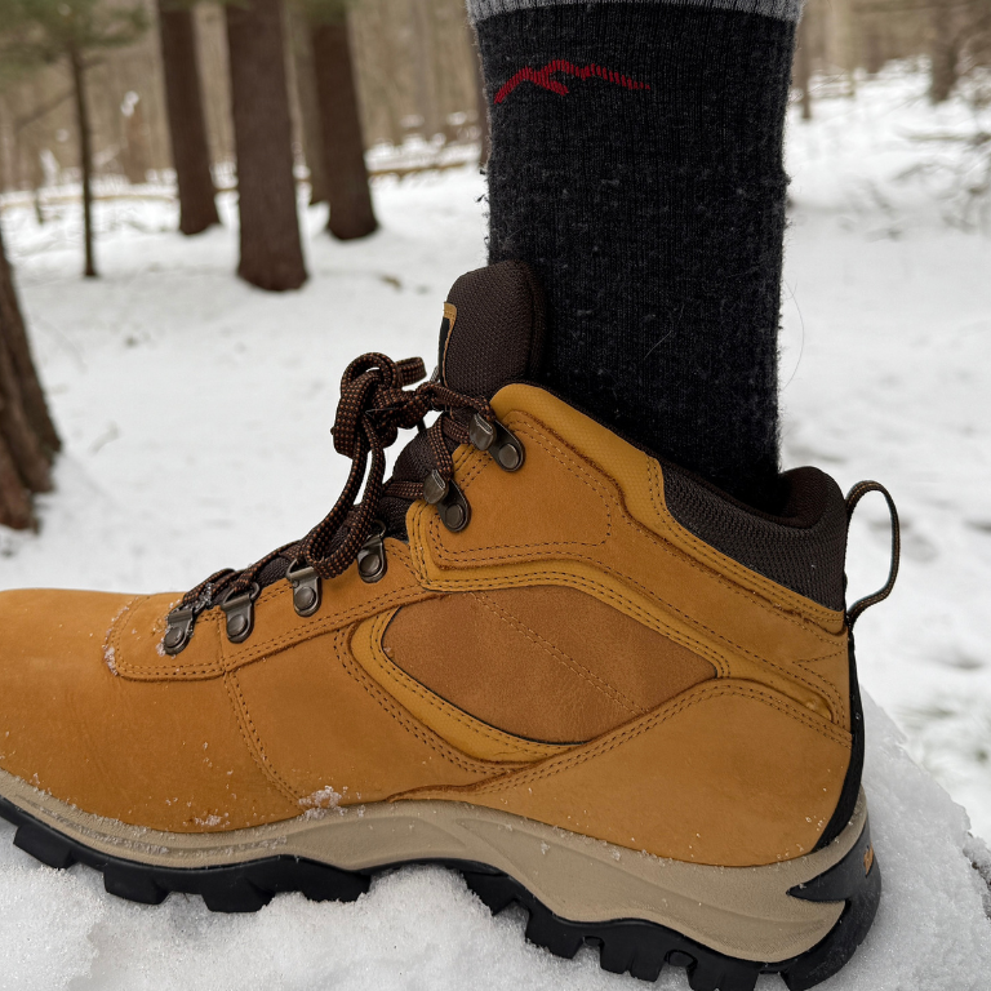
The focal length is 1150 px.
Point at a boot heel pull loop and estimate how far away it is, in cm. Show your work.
Location: (893, 547)
Edges: (849, 629), (878, 484)
Size in pixels = √((878 − 849)² + (629 − 484)²) = 148 px
Physical size ≈ 4.5 cm
Distance = focal length × physical size / size in pixels = 1150 × 4.5 / 148 = 35.0 cm
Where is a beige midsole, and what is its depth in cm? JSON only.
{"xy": [493, 843], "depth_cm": 37.1}
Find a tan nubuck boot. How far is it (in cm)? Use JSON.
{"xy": [460, 687], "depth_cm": 36.9}
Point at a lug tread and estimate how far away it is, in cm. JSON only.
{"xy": [340, 884], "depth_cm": 38.2}
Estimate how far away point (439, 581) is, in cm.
36.6
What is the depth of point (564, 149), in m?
0.357
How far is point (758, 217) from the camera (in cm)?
36.2
